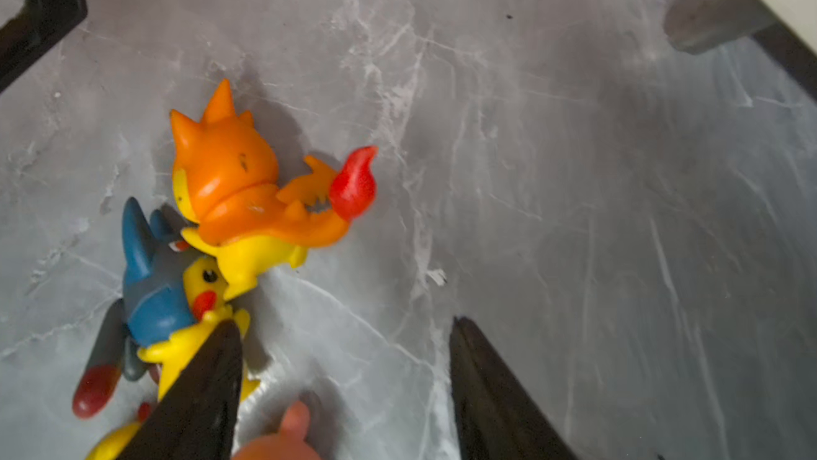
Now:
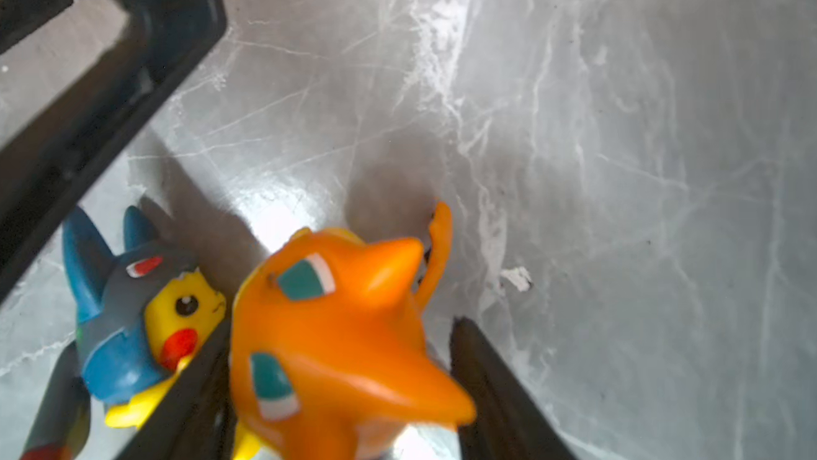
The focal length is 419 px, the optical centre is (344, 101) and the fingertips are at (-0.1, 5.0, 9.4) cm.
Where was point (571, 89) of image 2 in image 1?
[475, 151]
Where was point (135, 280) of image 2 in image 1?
[176, 253]
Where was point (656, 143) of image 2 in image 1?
[524, 190]
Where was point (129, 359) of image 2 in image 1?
[170, 306]
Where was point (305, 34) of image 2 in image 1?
[304, 96]
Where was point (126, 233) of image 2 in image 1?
[157, 227]
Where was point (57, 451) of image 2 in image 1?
[111, 371]
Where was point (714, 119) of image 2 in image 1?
[557, 178]
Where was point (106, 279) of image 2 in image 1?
[155, 250]
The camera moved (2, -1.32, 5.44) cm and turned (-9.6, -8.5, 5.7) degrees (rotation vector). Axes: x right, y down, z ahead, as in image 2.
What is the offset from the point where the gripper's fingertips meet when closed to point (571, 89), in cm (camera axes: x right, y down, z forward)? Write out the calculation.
In image 1: (475, 151)
Lens distortion: small, but non-square pixels can throw off triangulation
Estimated depth ≈ 11.5 cm
Right of the camera = (x - centre x) · depth / focal length = (571 - 344) · 11.5 / 419 = 6.2 cm
Down from the camera = (y - centre y) · depth / focal length = (89 - 101) · 11.5 / 419 = -0.3 cm
Offset = (right, down, depth) - fingertips = (6.2, -0.3, 11.5) - (-0.1, 5.0, 9.4) = (6.3, -5.3, 2.1) cm
Would the fingertips close on that exact spot? no
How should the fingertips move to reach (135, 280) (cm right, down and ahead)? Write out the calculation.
In image 1: (176, 253)
Lens distortion: small
Corrected for the turn = (176, 253) rotated by (9.6, 8.5, -5.7) degrees = (261, 184)
Shift in x = 261 - 135 = 126 px
Pixels from centre = 261 - 344 = -83 px
Depth = (focal length · move right - pixels from centre · move ahead) / shift = (419 · 2 - (-83) · 5.44) / 126 = (838 - (-451.52)) / 126 = 1289.52 / 126 = 10.2 cm
Right of the camera ≈ -5.1 cm
Down from the camera ≈ 4.1 cm
Offset = (right, down, depth) - fingertips = (-5.1, 4.1, 10.2) - (-0.1, 5.0, 9.4) = (-5.0, -0.9, 0.8) cm
Would the fingertips close on that exact spot? maybe
